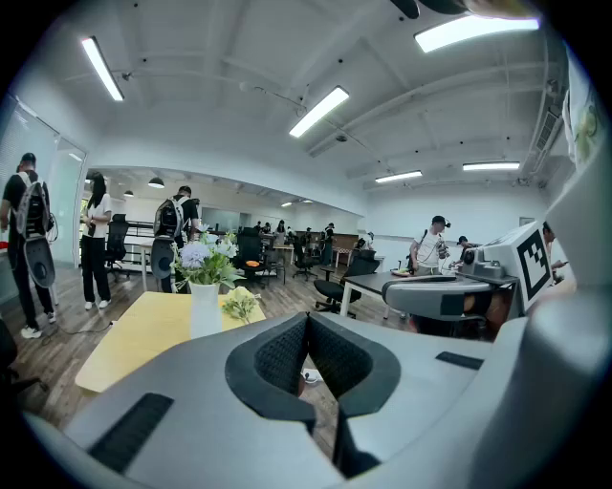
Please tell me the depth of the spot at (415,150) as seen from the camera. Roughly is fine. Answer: 302 centimeters
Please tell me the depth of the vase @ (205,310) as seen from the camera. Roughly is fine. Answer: 34 centimeters
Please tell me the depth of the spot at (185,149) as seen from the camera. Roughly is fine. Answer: 234 centimeters
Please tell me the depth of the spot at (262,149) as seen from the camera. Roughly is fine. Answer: 333 centimeters
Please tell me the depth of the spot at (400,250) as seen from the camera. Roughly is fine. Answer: 493 centimeters
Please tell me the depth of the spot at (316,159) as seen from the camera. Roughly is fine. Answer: 433 centimeters
